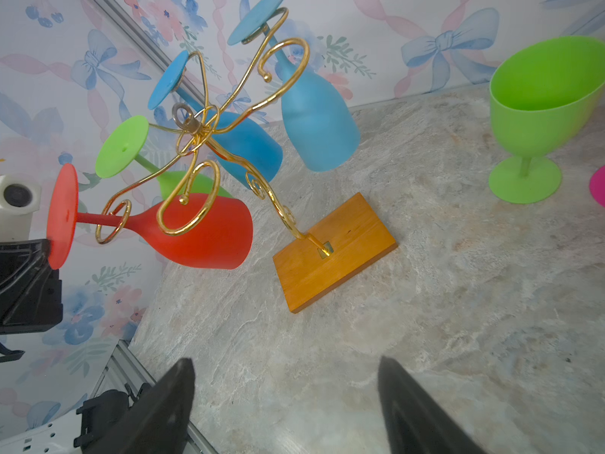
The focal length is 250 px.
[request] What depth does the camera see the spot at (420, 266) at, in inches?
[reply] 15.6 in.
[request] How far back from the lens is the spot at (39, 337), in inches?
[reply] 22.4 in.
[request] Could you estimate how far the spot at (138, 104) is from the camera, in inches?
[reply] 27.2 in.
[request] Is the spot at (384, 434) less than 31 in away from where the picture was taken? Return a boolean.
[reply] True
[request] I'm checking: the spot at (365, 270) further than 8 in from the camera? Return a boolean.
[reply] True
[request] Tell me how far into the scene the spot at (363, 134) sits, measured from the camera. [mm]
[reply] 566 mm.
